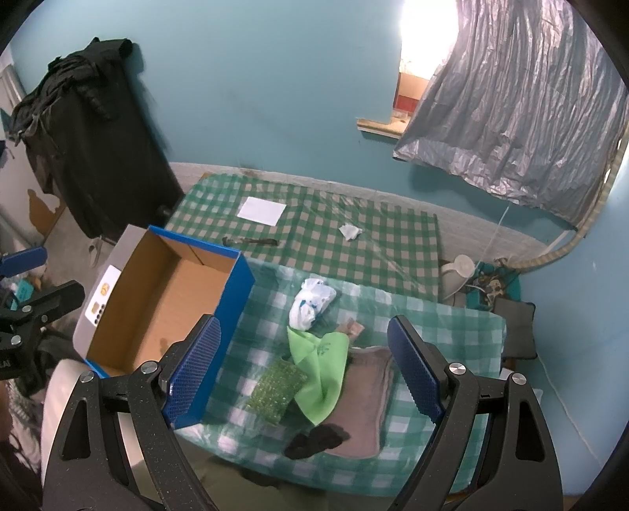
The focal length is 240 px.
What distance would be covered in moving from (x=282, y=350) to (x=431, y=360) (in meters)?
0.363

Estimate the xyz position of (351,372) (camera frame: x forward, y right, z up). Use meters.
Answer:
(0.327, 0.070, -0.177)

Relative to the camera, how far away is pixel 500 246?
933 mm

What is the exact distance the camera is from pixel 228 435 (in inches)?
12.54

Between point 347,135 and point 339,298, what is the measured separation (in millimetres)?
609

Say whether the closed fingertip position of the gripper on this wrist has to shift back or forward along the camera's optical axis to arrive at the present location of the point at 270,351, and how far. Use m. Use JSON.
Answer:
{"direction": "forward", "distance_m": 0.272}

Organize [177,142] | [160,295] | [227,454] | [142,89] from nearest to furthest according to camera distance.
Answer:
1. [227,454]
2. [160,295]
3. [142,89]
4. [177,142]

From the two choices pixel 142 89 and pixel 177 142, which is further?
pixel 177 142

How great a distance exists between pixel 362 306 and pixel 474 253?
3.253 ft

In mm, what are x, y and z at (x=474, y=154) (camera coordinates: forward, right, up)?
(600, 555, 327)

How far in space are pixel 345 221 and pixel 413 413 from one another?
2.458ft

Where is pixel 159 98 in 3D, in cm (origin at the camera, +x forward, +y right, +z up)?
(77.7, -65.0, 69.7)

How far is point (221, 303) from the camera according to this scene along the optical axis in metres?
0.344

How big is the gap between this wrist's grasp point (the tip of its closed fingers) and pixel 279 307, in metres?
0.324

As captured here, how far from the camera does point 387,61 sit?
0.497m

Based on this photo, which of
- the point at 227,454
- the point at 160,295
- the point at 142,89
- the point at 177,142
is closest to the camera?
the point at 227,454

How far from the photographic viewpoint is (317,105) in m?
0.706

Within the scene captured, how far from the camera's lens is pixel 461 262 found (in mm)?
957

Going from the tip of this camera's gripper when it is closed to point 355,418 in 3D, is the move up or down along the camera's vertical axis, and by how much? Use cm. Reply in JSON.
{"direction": "down", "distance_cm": 21.0}

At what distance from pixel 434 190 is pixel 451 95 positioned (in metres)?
0.431

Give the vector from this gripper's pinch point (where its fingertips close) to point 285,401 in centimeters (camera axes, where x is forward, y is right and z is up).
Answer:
(19.4, -3.0, -18.9)

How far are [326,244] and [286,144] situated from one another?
0.428m

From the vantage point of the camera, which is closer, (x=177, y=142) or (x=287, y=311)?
(x=287, y=311)

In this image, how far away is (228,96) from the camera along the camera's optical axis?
0.740 m

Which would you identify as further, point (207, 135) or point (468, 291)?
point (468, 291)

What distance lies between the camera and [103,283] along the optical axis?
1.526ft

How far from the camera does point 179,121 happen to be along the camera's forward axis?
886 mm
